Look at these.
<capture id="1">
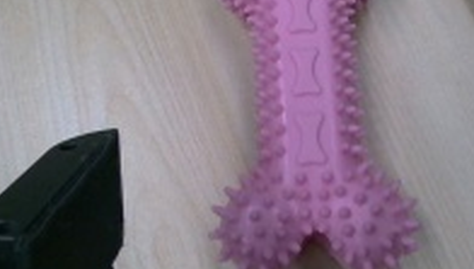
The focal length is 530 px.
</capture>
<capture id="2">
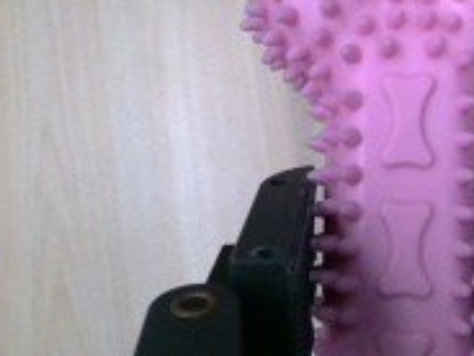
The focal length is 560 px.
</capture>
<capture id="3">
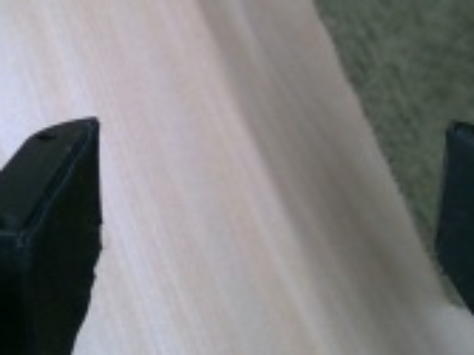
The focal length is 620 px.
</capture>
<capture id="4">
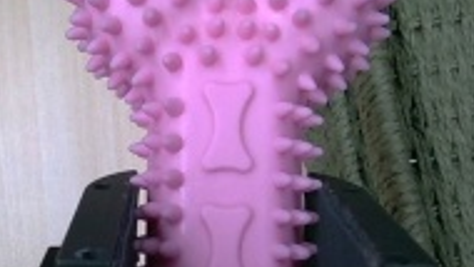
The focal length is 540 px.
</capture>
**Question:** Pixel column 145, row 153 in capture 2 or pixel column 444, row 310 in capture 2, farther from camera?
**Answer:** Pixel column 145, row 153 in capture 2

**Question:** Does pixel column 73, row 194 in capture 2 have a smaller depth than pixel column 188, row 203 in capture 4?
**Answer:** No

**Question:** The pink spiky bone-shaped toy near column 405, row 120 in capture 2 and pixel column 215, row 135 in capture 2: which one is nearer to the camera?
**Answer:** The pink spiky bone-shaped toy near column 405, row 120 in capture 2

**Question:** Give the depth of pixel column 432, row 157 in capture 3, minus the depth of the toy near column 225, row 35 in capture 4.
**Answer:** 10.6 centimeters

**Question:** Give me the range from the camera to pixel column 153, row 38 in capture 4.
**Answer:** About 8.2 centimeters

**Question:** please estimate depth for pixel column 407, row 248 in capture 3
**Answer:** About 22.1 centimeters

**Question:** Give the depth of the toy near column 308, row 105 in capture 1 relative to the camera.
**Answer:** About 15.3 centimeters

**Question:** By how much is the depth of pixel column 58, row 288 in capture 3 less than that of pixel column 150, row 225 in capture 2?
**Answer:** 21.8 centimeters

